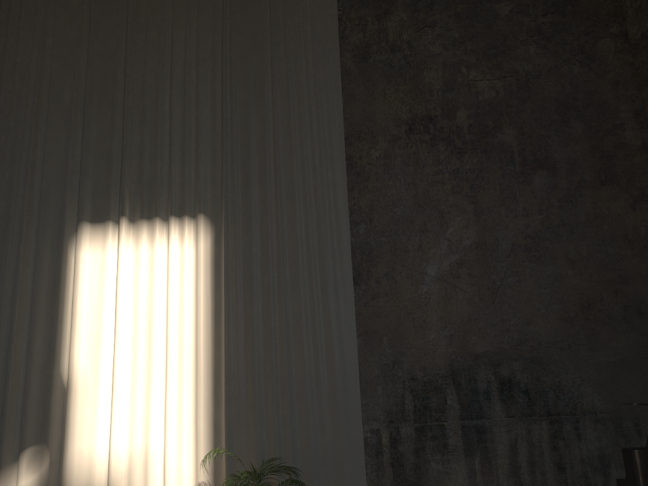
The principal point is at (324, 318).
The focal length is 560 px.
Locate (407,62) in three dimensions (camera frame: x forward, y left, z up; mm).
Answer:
(7749, -1168, 3565)

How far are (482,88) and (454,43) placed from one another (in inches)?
31.8

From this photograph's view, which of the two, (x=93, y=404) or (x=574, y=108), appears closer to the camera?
(x=93, y=404)

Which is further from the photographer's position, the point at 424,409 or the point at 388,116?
the point at 388,116

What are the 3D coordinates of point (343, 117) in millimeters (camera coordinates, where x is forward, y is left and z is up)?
(7623, -265, 2753)

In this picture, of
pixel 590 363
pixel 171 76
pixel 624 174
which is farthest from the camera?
pixel 171 76

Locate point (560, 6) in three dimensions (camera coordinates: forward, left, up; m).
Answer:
(7.77, -3.30, 4.35)

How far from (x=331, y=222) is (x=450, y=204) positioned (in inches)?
61.5

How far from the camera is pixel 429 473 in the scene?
21.2ft

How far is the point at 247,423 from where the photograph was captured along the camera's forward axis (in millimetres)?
6618

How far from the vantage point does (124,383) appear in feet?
22.5

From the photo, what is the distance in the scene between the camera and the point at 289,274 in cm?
702

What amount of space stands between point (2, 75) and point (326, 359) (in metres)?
6.27

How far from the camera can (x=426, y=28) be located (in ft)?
25.8

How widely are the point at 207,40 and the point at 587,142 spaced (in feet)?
17.7

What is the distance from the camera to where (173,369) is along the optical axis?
6.81 meters

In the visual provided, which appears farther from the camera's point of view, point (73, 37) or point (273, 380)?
point (73, 37)

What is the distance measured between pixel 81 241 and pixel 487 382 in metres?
5.46

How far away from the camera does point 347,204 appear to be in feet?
23.5

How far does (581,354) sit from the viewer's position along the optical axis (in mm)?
6658

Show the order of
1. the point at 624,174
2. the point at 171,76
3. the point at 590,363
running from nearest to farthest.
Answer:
the point at 590,363 < the point at 624,174 < the point at 171,76

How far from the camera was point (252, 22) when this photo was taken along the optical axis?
25.9 feet

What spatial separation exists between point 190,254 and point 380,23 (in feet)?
14.1
